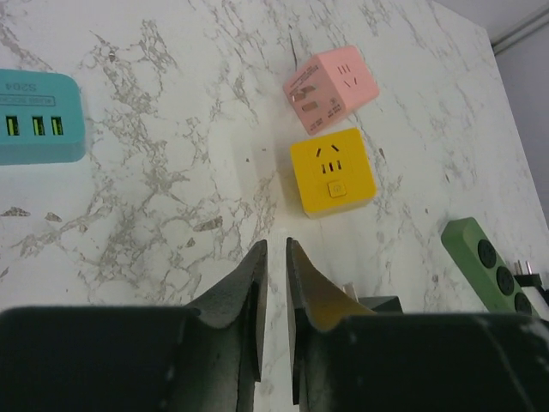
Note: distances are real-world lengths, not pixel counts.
distance from pixel (6, 126) to pixel (464, 310) is roughly 19 in
distance from pixel (4, 155) to pixel (514, 277) is roughly 22 in
distance from the teal power strip near (38, 117) to pixel (48, 190) is roughly 2 in
